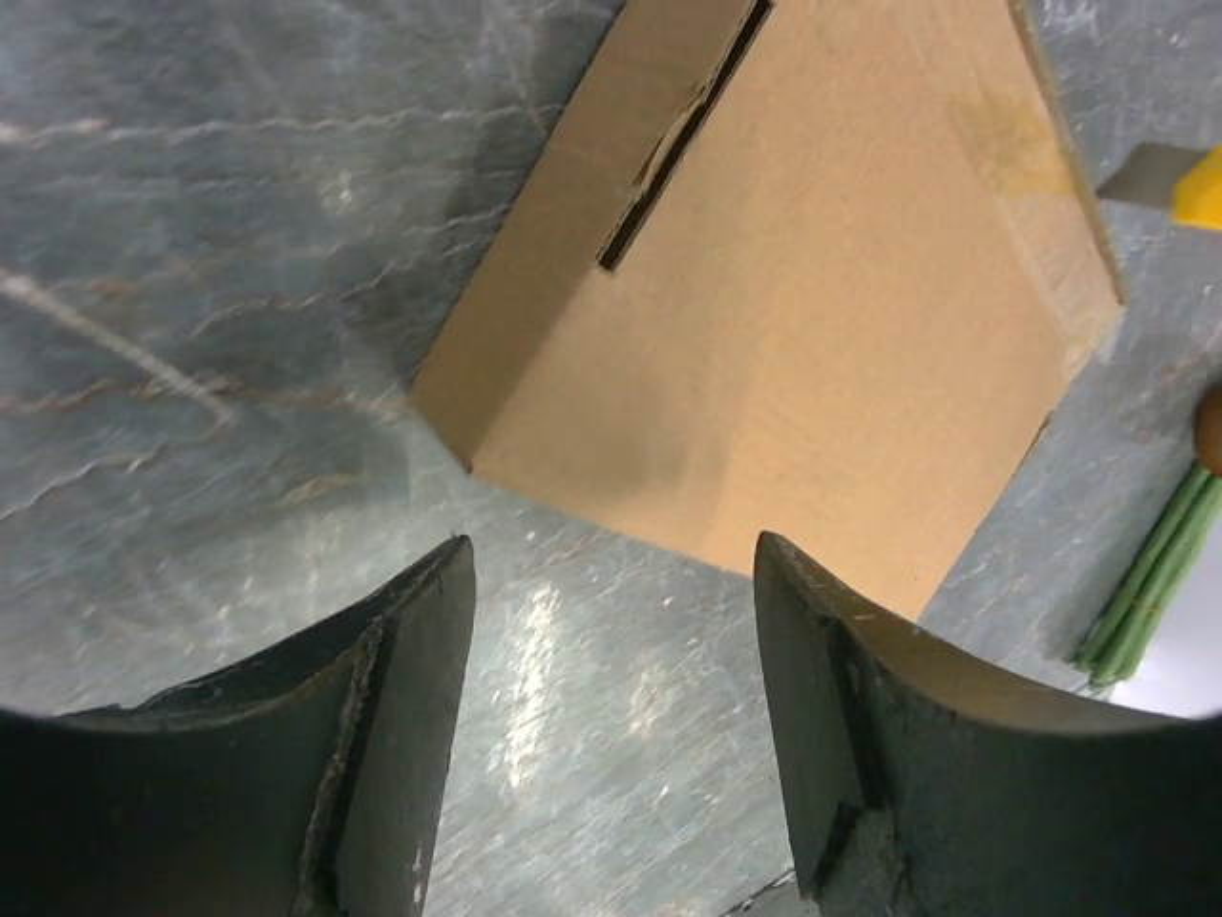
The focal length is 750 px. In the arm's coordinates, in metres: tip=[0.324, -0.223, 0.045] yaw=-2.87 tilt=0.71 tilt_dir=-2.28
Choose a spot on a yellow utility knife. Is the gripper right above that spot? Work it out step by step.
Yellow utility knife: at (1177, 180)
Going straight down, the gripper lands at: (520, 483)
Error right in the picture ≈ 0.179 m
Error up in the picture ≈ 0.058 m
Picture right, in the arm's axes = (cos(yaw), sin(yaw)) = (cos(-2.87), sin(-2.87)) = (-0.963, -0.268)
Picture up, in the arm's axes = (-sin(yaw), cos(yaw)) = (0.268, -0.963)
Move = error right × picture right + error up × picture up = 0.179 × (-0.963, -0.268) + 0.058 × (0.268, -0.963) = (-0.157, -0.104) m
New position = tip + move = (0.324, -0.223) + (-0.157, -0.104) = (0.167, -0.327) m
Length of the move = √((-0.157)² + (-0.104)²) = 0.188 m
Lined up (within 0.02 m)? 0.188 ≥ 0.02, so no
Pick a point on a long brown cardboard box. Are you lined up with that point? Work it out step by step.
Long brown cardboard box: at (795, 287)
Going straight down, the gripper lands at: (520, 483)
Error right in the picture ≈ 0.047 m
Error up in the picture ≈ 0.046 m
Picture right, in the arm's axes = (cos(yaw), sin(yaw)) = (cos(-2.87), sin(-2.87)) = (-0.963, -0.268)
Picture up, in the arm's axes = (-sin(yaw), cos(yaw)) = (0.268, -0.963)
Move = error right × picture right + error up × picture up = 0.047 × (-0.963, -0.268) + 0.046 × (0.268, -0.963) = (-0.033, -0.057) m
New position = tip + move = (0.324, -0.223) + (-0.033, -0.057) = (0.291, -0.280) m
Length of the move = √((-0.033)² + (-0.057)²) = 0.066 m
Lined up (within 0.02 m)? 0.066 ≥ 0.02, so no
